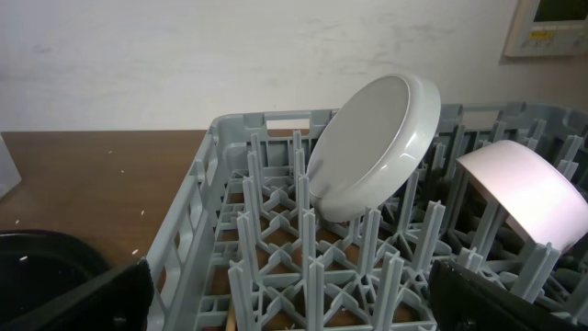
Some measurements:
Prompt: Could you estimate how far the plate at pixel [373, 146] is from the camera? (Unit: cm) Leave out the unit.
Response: 27.9

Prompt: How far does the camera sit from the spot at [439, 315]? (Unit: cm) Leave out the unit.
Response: 8.9

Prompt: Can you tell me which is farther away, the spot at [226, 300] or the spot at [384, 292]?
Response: spot at [226, 300]

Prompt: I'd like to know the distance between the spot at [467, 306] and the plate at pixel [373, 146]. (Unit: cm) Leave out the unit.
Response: 21.2

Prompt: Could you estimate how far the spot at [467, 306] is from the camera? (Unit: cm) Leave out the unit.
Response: 7.6

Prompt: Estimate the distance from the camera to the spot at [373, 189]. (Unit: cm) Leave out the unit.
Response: 25.4

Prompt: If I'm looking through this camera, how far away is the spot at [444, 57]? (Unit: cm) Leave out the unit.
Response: 54.0

